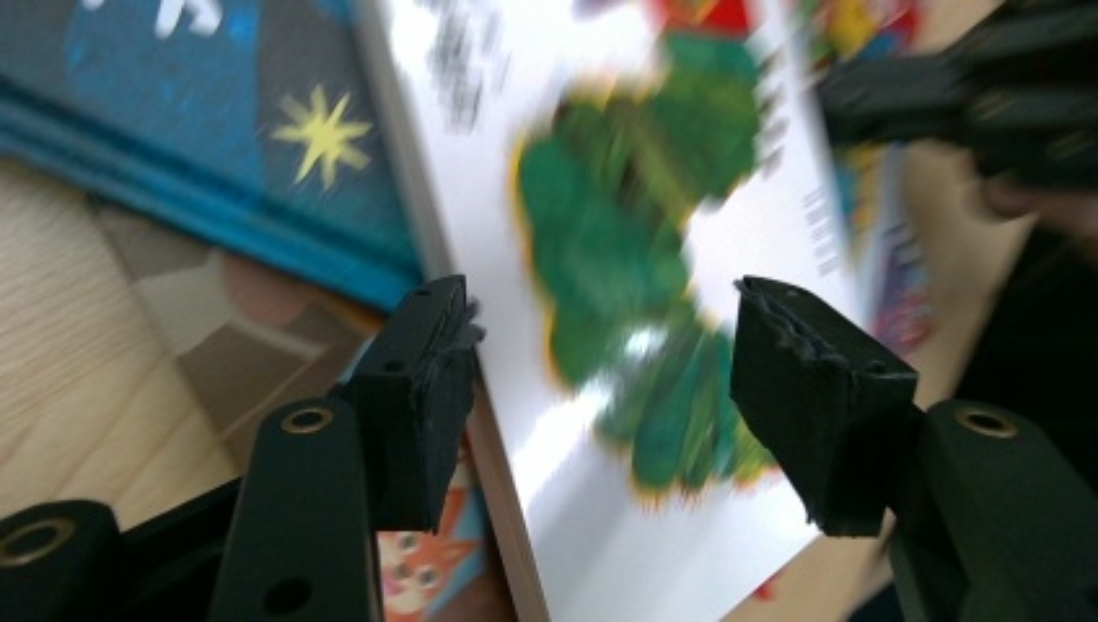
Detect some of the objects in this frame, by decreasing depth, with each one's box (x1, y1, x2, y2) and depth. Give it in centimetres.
- colorful book: [360, 0, 865, 619]; 13.3 cm
- colorful book: [96, 200, 515, 622]; 10.5 cm
- blue book: [0, 0, 422, 308]; 9.8 cm

